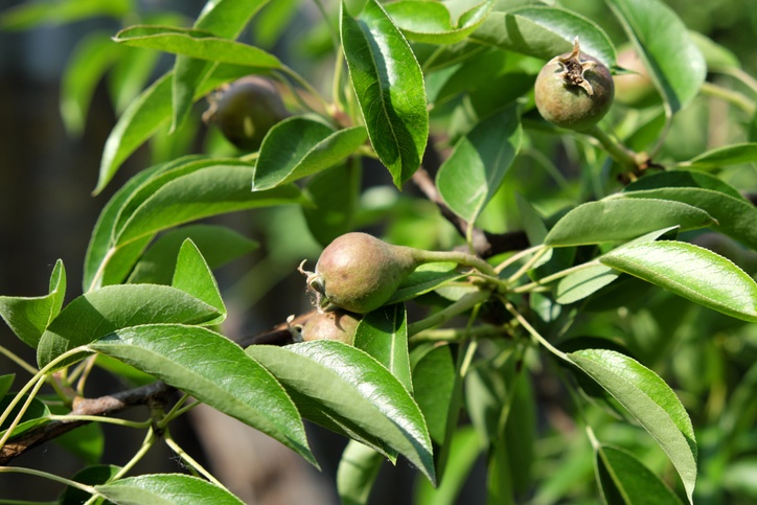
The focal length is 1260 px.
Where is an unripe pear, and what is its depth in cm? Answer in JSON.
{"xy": [574, 90], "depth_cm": 37.1}
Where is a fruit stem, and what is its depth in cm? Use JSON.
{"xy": [454, 258], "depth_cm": 37.3}
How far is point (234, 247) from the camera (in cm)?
45.1
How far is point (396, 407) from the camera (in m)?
0.33
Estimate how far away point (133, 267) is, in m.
0.43
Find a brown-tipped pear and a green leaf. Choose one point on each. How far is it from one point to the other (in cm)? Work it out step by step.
Brown-tipped pear: at (371, 272), depth ≈ 34.7 cm
Green leaf: at (210, 376), depth ≈ 32.6 cm
Offset in the image plane ≈ 4.9 cm
Depth offset = 34.7 − 32.6 = 2.1 cm
Straight-line distance = √(offset in the image plane² + depth offset²) = √(4.9² + 2.1²) = 5.3 cm
